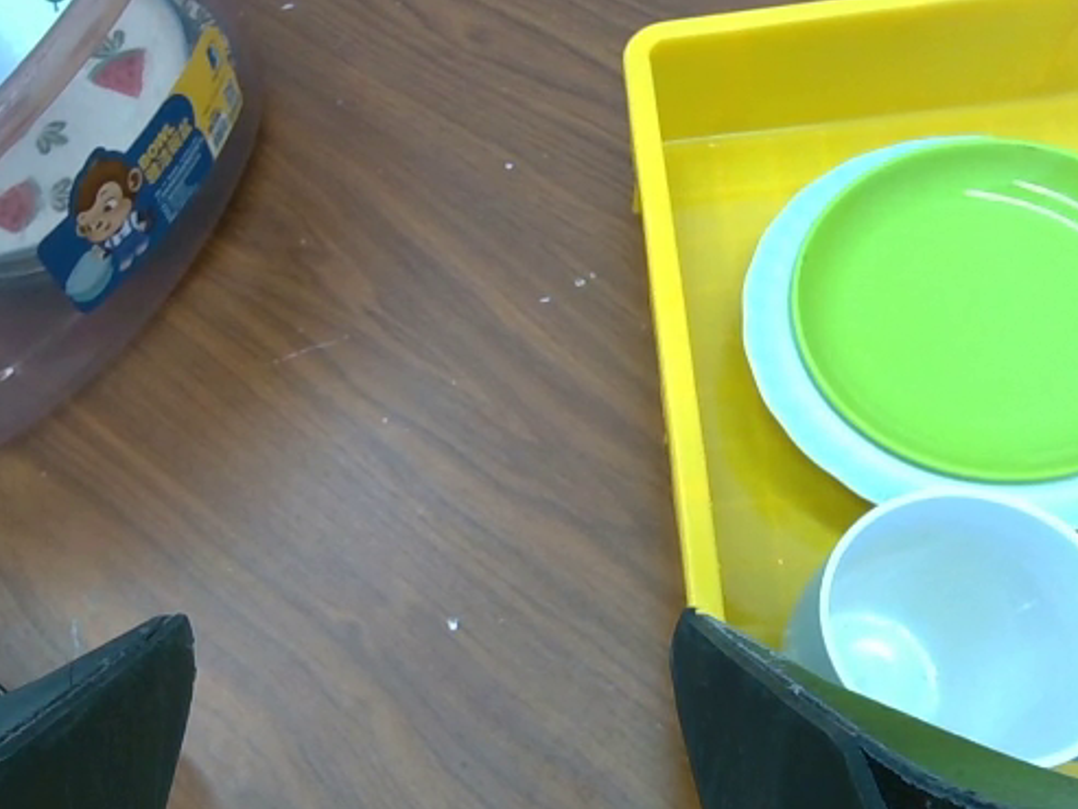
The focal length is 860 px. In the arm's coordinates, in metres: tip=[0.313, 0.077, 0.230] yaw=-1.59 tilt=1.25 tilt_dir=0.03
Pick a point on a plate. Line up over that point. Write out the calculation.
Plate: pixel (956, 276)
Where the gripper would land: (515, 766)
Gap right in the picture ≈ 0.189 m
Gap up in the picture ≈ 0.187 m
Picture right, in the arm's axes = (cos(yaw), sin(yaw)) = (cos(-1.59), sin(-1.59)) = (-0.019, -1.000)
Picture up, in the arm's axes = (-sin(yaw), cos(yaw)) = (1.000, -0.019)
Move = gap right × picture right + gap up × picture up = 0.189 × (-0.019, -1.000) + 0.187 × (1.000, -0.019) = (0.183, -0.193) m
Goal = tip + move = (0.313, 0.077) + (0.183, -0.193) = (0.496, -0.116) m
Distance to move = √(0.183² + (-0.193)²) = 0.266 m
Lined up before moving (within 0.02 m)? 0.266 ≥ 0.02, so no
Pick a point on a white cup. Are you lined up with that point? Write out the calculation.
White cup: pixel (961, 608)
Where the gripper would land: (515, 766)
Gap right in the picture ≈ 0.160 m
Gap up in the picture ≈ 0.045 m
Picture right, in the arm's axes = (cos(yaw), sin(yaw)) = (cos(-1.59), sin(-1.59)) = (-0.019, -1.000)
Picture up, in the arm's axes = (-sin(yaw), cos(yaw)) = (1.000, -0.019)
Move = gap right × picture right + gap up × picture up = 0.160 × (-0.019, -1.000) + 0.045 × (1.000, -0.019) = (0.042, -0.161) m
Goal = tip + move = (0.313, 0.077) + (0.042, -0.161) = (0.355, -0.084) m
Distance to move = √(0.042² + (-0.161)²) = 0.166 m
Lined up (within 0.02 m)? 0.166 ≥ 0.02, so no
